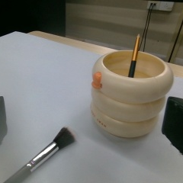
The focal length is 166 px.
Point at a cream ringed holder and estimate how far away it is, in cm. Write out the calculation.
Location: (130, 93)
Opposite edges: (91, 91), (165, 95)
Size in the image = sqrt((165 - 91)^2 + (95 - 91)^2) = 74 px
Actual size ≈ 9.1 cm
Depth = focal length * actual size / size in the image = 166 * 9.1 / 74 = 20.4 cm
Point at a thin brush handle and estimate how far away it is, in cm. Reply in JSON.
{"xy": [133, 56], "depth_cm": 23.9}
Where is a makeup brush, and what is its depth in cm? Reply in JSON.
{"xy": [42, 157], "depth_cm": 21.2}
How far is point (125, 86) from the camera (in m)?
0.189
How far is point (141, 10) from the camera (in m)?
1.301
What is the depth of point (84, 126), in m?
0.261
